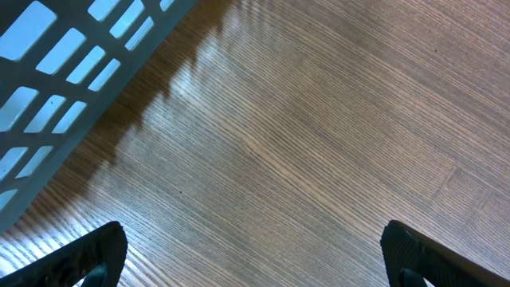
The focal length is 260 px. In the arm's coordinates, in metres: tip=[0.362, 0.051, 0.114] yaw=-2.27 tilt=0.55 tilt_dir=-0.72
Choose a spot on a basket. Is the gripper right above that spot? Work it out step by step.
Basket: pixel (72, 88)
Where the gripper would land: (253, 197)
Gap right in the picture ≈ -0.109 m
Gap up in the picture ≈ 0.070 m
Picture right, in the arm's axes = (cos(yaw), sin(yaw)) = (cos(-2.27), sin(-2.27)) = (-0.644, -0.765)
Picture up, in the arm's axes = (-sin(yaw), cos(yaw)) = (0.765, -0.644)
Move = gap right · picture right + gap up · picture up = -0.109 · (-0.644, -0.765) + 0.070 · (0.765, -0.644) = (0.124, 0.038) m
Target = tip + move = (0.362, 0.051) + (0.124, 0.038) = (0.486, 0.089) m
Length of the move = √(0.124² + 0.038²) = 0.130 m
Lined up (within 0.02 m)? 0.130 ≥ 0.02, so no
